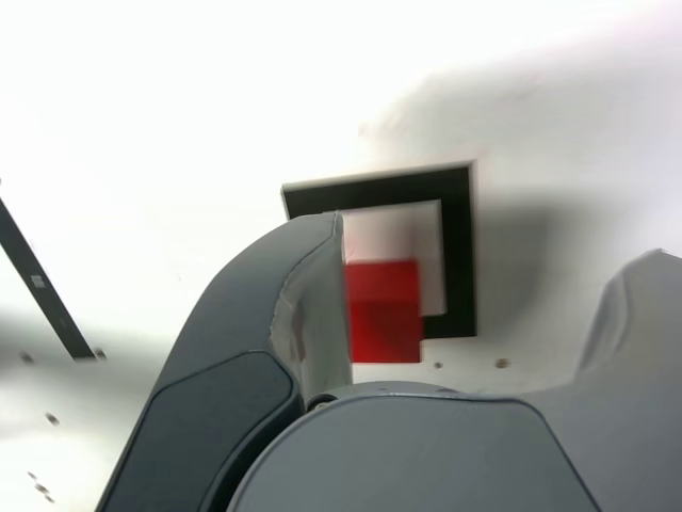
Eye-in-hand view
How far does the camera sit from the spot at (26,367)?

Roughly 31.5 cm

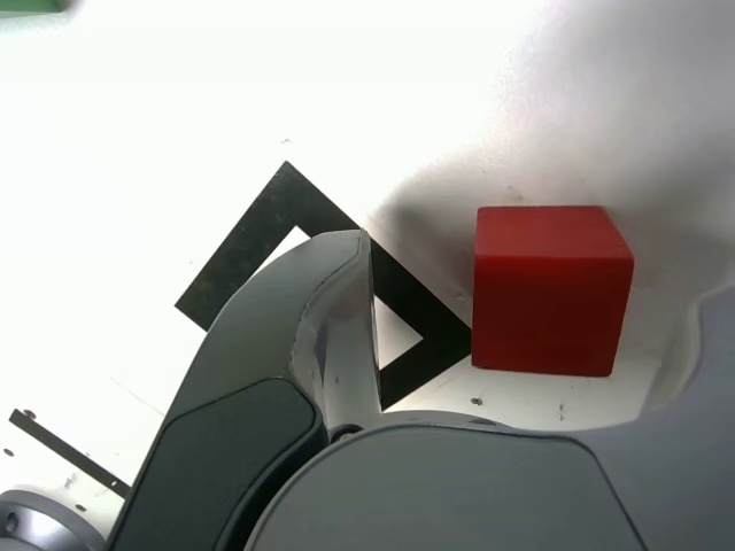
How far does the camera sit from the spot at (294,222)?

Roughly 17.6 cm

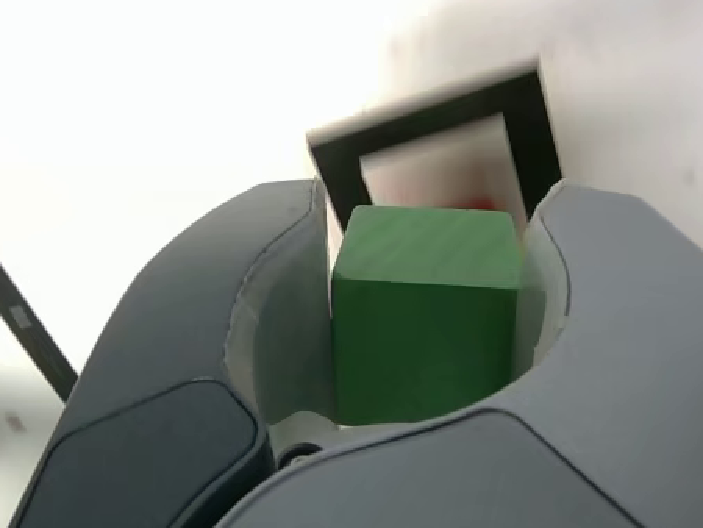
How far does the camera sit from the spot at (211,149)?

Roughly 26.1 cm

